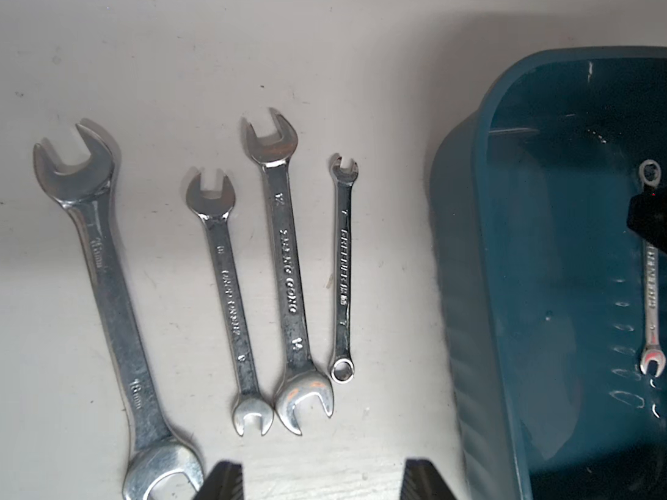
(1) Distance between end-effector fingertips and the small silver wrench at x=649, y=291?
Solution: roughly 257 mm
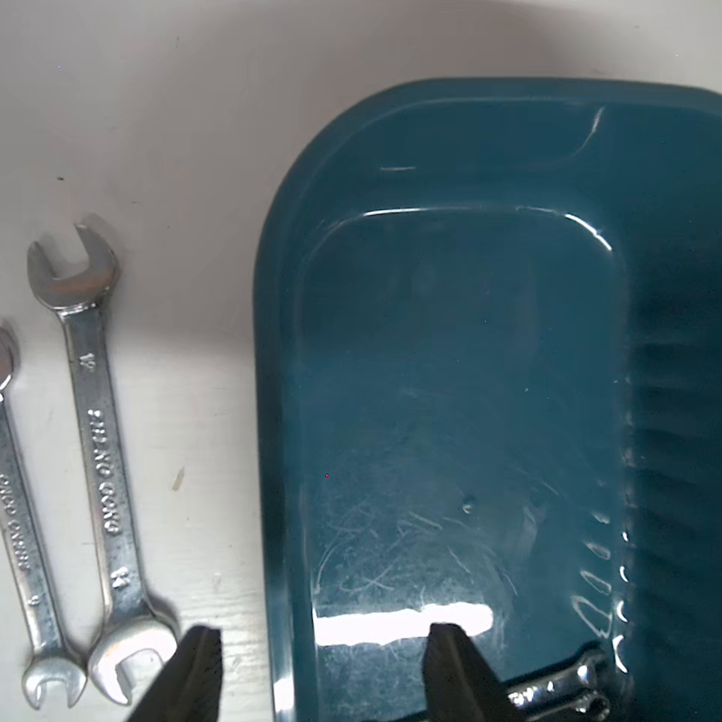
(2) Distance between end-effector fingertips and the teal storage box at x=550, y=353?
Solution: roughly 143 mm
